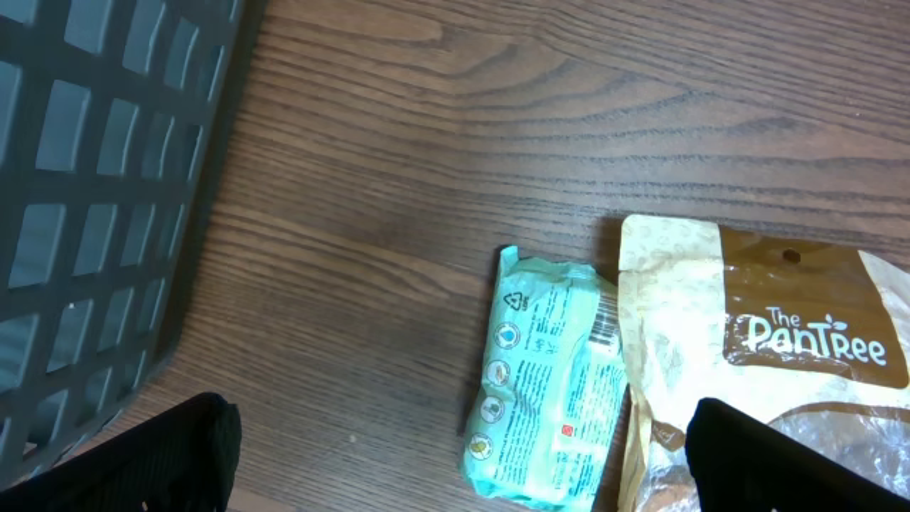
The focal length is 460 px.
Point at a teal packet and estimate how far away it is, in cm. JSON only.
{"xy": [545, 413], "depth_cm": 22.6}
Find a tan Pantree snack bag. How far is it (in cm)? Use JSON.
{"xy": [765, 319], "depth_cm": 19.2}
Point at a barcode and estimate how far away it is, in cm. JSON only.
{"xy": [605, 332], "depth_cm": 22.7}
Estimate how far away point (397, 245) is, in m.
0.252
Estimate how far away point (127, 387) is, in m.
0.219
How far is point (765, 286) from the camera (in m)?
0.197
